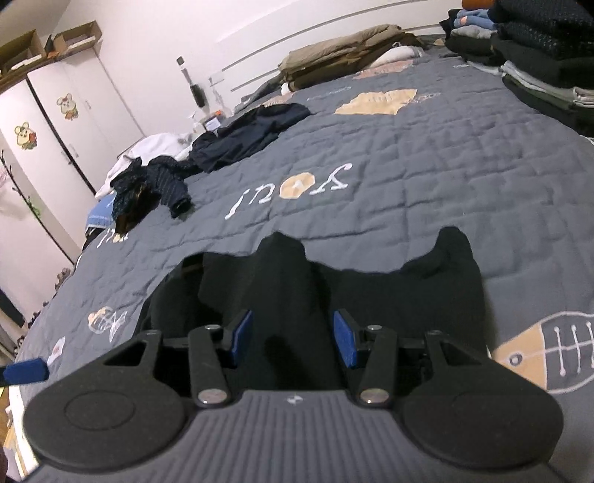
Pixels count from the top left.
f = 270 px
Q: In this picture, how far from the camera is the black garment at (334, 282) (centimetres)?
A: 19 cm.
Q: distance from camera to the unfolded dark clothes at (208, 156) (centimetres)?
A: 69 cm.
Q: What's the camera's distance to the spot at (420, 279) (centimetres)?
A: 16 cm.
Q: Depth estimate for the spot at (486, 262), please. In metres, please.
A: 0.18 m.
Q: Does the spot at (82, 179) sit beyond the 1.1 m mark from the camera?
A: Yes.
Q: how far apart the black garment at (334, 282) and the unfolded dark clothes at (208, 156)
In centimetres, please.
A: 63 cm.
